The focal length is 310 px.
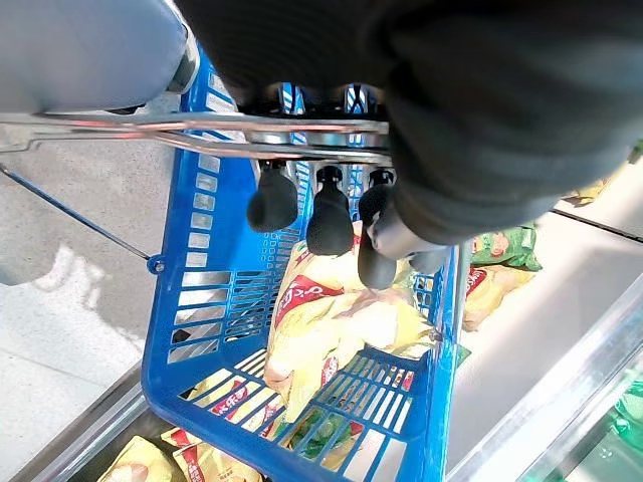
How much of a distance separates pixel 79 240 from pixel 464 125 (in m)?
0.647

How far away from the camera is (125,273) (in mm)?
574

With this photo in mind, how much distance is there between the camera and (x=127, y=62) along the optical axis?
0.179m

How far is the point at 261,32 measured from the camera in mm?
63

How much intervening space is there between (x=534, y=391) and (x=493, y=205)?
30.6 cm

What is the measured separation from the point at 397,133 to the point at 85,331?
690mm

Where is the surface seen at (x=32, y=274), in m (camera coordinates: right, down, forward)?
(-0.477, 0.027, 0.510)

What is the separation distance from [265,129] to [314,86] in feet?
0.103

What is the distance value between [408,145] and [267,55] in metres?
0.037

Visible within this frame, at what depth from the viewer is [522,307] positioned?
0.610 meters

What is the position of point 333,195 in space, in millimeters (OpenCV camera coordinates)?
(2, -26, 130)

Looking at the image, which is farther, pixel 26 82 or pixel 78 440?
pixel 78 440

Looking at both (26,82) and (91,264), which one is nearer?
(26,82)

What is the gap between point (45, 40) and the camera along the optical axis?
0.134 meters

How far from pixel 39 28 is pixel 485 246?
71.6 cm

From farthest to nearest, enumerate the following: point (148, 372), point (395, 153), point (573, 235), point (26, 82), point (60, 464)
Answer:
point (573, 235) → point (60, 464) → point (148, 372) → point (26, 82) → point (395, 153)

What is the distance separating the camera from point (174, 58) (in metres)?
0.212

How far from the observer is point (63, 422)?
1.930 ft

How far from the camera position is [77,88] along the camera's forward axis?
0.160 meters

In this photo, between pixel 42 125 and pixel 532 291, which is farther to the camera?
pixel 532 291

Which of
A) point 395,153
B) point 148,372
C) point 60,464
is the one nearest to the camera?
point 395,153

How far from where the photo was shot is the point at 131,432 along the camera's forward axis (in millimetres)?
548

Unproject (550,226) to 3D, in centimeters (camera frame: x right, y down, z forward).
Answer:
(48.3, -6.9, 68.4)
